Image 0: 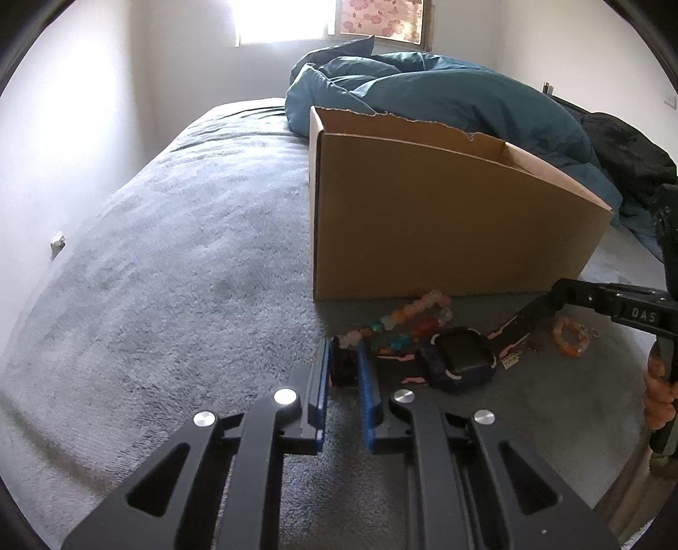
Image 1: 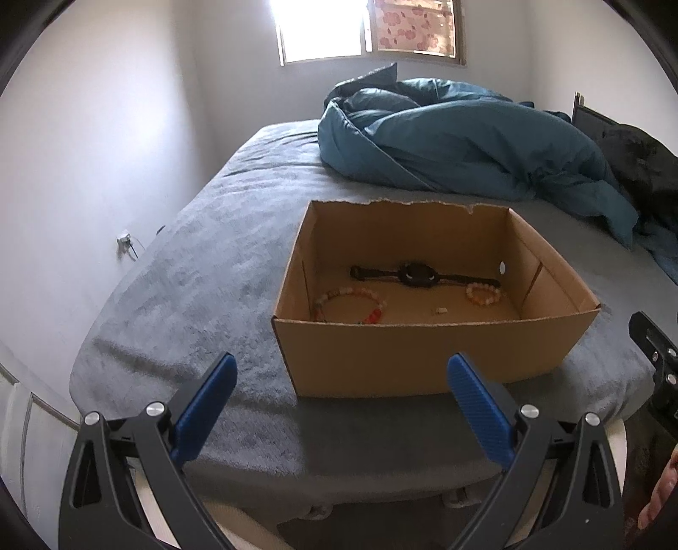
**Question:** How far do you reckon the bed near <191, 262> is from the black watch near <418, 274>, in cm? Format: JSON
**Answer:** {"estimate_cm": 38.1}

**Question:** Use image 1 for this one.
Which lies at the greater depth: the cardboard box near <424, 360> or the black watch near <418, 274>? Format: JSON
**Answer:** {"estimate": "black watch"}

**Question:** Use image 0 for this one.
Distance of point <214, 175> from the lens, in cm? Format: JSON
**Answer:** {"estimate_cm": 34.8}

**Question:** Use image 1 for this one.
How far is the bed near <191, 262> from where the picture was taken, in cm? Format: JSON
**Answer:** {"estimate_cm": 41.2}

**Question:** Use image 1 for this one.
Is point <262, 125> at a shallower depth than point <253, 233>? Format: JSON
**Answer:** {"estimate": false}

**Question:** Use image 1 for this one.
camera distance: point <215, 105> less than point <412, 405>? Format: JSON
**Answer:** {"estimate": false}

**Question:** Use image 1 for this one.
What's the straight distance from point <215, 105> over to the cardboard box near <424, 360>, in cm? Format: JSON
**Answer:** {"estimate_cm": 230.1}

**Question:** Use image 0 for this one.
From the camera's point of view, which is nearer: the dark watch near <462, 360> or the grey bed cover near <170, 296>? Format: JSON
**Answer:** {"estimate": "dark watch"}

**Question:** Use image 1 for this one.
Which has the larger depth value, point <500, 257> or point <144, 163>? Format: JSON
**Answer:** {"estimate": "point <144, 163>"}

